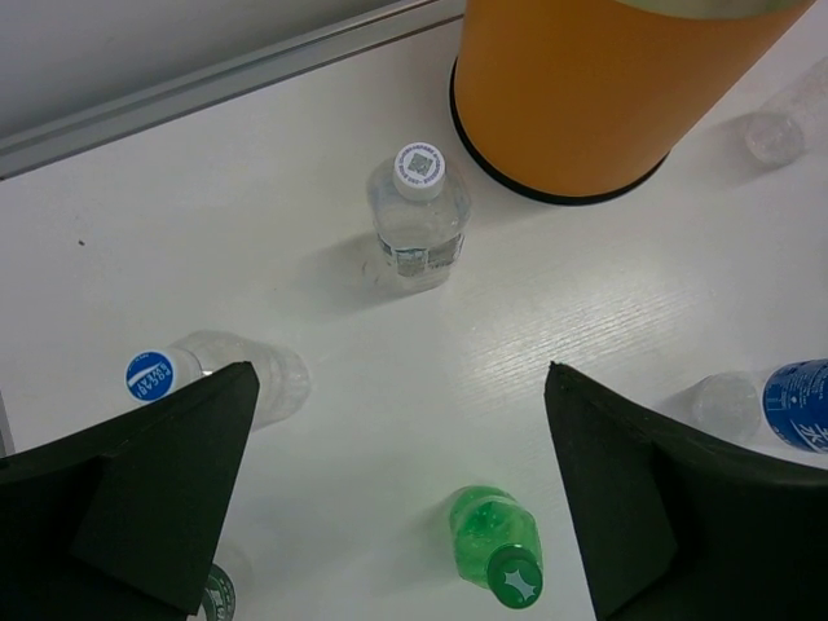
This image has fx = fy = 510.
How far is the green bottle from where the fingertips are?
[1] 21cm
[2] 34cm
[1]
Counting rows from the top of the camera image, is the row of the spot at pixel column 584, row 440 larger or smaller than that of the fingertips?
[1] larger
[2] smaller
[1]
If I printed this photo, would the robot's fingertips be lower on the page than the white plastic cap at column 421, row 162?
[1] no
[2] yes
[2]
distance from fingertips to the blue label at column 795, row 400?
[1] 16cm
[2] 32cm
[2]
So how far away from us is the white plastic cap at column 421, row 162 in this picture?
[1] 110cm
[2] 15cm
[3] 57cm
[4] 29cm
[4]
